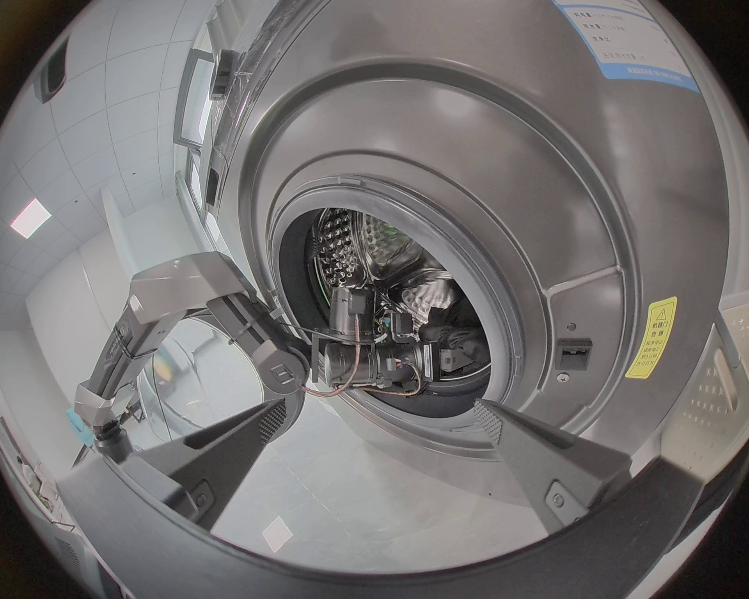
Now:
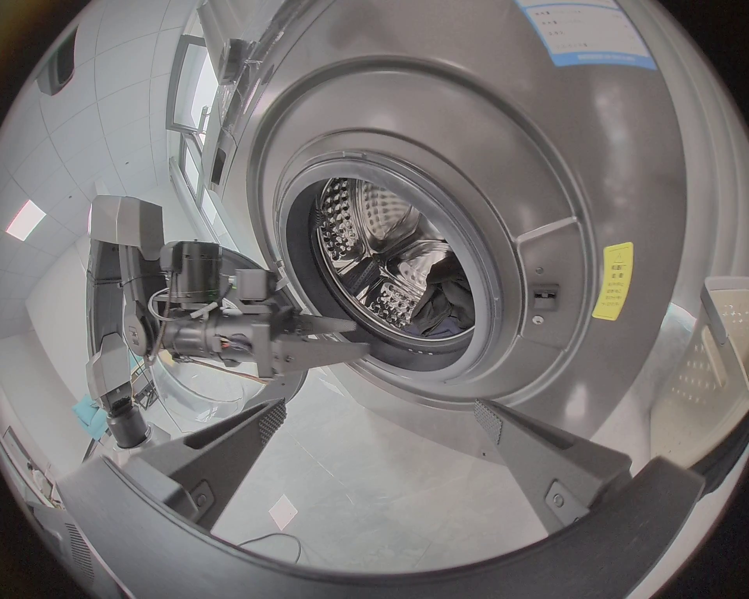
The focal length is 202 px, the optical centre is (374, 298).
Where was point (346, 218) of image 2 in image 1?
[347, 243]
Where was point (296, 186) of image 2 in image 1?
[288, 214]
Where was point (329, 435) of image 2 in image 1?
[325, 466]
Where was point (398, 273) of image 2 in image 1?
[400, 300]
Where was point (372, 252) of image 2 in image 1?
[373, 278]
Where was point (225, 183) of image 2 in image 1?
[219, 205]
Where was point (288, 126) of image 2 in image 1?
[279, 146]
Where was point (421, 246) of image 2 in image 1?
[425, 274]
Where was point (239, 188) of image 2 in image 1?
[231, 212]
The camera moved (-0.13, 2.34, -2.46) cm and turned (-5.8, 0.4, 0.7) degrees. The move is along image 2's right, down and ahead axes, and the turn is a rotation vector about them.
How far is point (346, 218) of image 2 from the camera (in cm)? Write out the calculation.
Same point in image 1: (347, 243)
Lens distortion: small
Corrected for the turn = (347, 243) rotated by (5.8, -0.4, -0.7) degrees = (344, 221)
Disparity in y = 221 - 218 = 3 px, too small to triangulate
Estimated depth ≈ 53.9 cm
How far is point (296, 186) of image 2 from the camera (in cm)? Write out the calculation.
Same point in image 1: (288, 214)
Lens distortion: too large to triangulate
Estimated depth ≈ 19.3 cm
